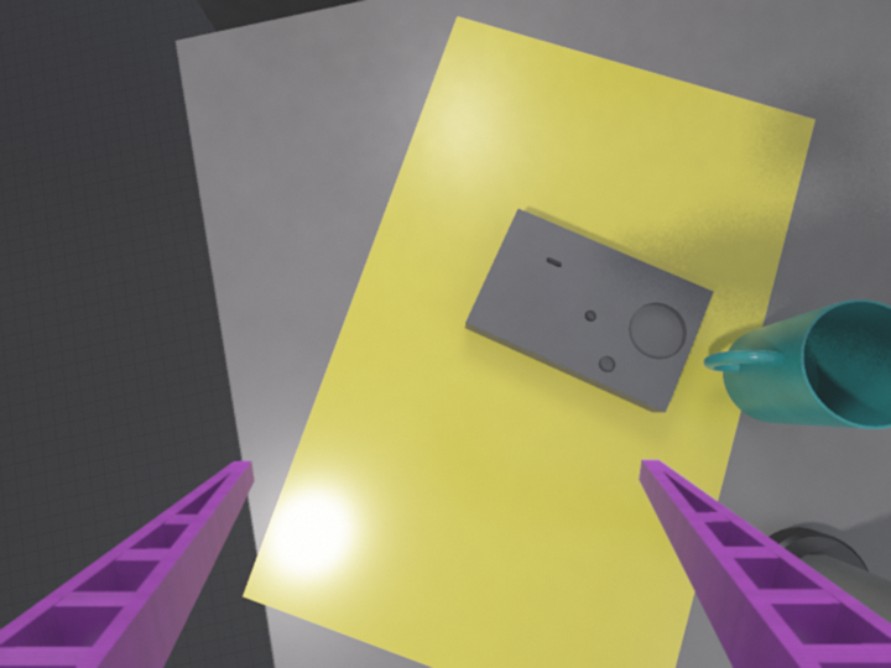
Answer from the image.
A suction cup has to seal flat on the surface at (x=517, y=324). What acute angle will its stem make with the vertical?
About 0°.
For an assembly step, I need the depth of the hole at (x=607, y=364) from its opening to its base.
About 0.8 centimeters.
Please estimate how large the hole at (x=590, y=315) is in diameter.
About 1.0 centimeters.
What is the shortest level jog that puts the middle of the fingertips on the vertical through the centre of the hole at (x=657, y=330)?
About 19.1 centimeters.
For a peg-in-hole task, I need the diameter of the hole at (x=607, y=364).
About 1.4 centimeters.
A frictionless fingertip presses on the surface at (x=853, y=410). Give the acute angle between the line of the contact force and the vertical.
About 89°.
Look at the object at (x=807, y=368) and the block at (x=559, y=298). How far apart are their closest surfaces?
About 1.2 centimeters.
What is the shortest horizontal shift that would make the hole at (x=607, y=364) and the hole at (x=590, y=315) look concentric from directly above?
About 4.3 centimeters.
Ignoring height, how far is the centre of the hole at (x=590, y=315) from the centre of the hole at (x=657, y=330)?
About 5.7 centimeters.
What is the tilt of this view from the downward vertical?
About 9°.
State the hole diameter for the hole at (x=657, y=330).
About 4.9 centimeters.
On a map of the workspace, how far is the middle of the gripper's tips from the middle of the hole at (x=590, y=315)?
About 15.0 centimeters.
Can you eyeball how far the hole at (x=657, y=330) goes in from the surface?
About 0.9 centimeters.
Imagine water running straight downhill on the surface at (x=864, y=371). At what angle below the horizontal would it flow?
About 89°.
